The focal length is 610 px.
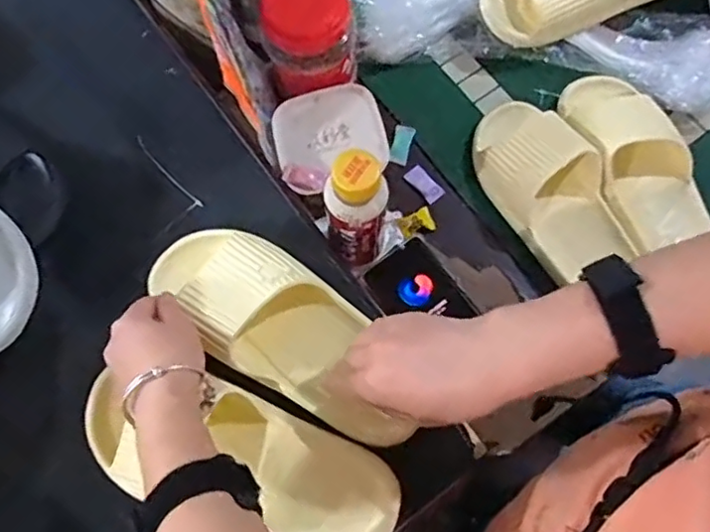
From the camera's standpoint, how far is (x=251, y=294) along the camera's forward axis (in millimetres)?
470

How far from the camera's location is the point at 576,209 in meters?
0.627

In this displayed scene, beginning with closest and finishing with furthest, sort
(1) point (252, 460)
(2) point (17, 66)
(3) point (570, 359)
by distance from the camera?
(3) point (570, 359) → (1) point (252, 460) → (2) point (17, 66)

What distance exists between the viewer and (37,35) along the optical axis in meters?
0.633

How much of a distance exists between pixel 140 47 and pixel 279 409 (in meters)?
0.384

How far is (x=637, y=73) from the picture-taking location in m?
0.669

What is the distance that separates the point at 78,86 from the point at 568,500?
1.819 ft

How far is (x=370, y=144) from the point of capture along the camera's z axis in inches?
24.17

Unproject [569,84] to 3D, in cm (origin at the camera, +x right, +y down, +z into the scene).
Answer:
(23.9, -20.2, 67.4)

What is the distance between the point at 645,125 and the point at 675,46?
11.8 centimetres

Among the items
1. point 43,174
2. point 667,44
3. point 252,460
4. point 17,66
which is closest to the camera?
point 252,460

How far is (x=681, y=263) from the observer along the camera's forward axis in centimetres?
34.4

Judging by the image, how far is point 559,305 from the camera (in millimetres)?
357

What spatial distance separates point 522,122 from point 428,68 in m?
0.134

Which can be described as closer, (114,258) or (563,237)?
(114,258)

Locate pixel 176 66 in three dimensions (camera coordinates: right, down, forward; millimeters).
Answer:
(-177, -198, 596)

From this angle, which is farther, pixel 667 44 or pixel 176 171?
pixel 667 44

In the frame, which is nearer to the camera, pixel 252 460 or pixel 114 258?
pixel 252 460

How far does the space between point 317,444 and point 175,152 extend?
0.965 ft

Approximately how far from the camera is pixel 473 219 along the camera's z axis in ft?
2.148

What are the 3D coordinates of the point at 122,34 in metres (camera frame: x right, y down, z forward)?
(-0.237, -0.237, 0.612)

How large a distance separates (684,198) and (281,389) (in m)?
0.455

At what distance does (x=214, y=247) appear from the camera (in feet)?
1.645
